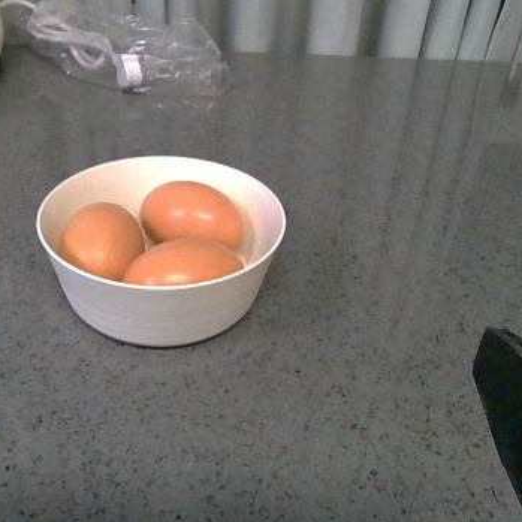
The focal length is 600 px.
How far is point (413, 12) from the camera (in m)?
0.66
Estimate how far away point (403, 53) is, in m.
0.69
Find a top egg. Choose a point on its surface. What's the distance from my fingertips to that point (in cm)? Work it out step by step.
Where the fingertips would meet: at (223, 344), depth ≈ 10.0 cm
Top egg: at (180, 210), depth ≈ 30.4 cm
Ahead = object depth − fingertip depth = 30.4 − 10.0 = 20.4 cm
Right of the fingertips ≈ -0.6 cm
Down from the fingertips ≈ -2.3 cm
Total distance = √(ahead² + right² + down²) = √(20.4² + (-0.6)² + (-2.3)²) = 20.5 cm
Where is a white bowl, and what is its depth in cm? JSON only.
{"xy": [160, 316], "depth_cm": 24.9}
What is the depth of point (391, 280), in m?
0.32
